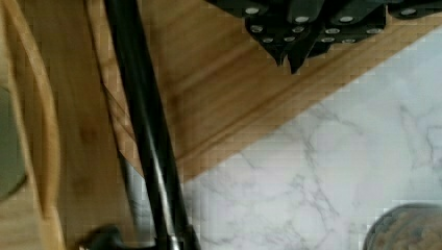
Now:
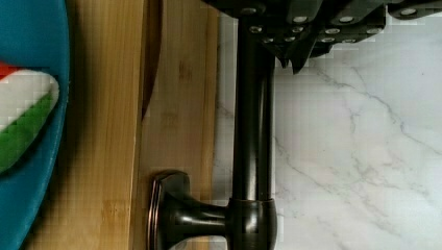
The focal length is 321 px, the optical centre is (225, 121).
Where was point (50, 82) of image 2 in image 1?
out of view
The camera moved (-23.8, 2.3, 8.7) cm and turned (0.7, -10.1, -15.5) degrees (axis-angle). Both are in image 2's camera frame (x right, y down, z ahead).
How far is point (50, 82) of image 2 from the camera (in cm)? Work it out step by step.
Match in image 1: out of view, so can't triangulate
Depth by eye ≈ 11.6 cm
